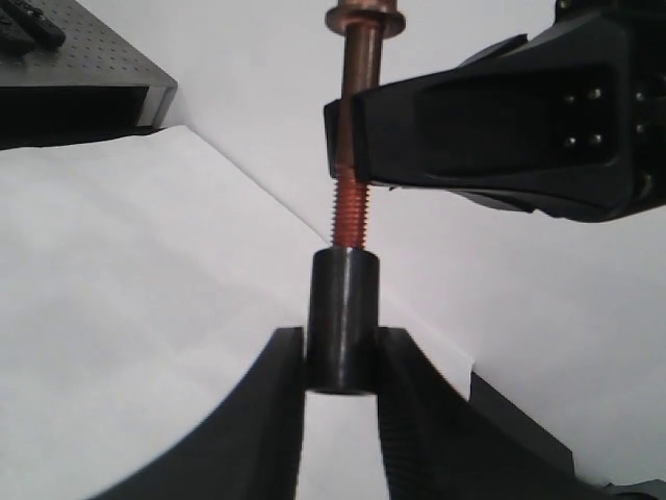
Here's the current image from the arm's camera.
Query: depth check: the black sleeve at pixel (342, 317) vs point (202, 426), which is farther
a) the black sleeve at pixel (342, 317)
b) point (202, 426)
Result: a
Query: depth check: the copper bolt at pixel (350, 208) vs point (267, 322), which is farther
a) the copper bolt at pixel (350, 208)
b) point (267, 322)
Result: b
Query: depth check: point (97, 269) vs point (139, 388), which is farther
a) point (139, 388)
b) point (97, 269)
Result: b
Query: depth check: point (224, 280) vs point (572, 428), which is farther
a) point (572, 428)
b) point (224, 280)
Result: a
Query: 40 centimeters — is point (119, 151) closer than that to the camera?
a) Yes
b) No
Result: b
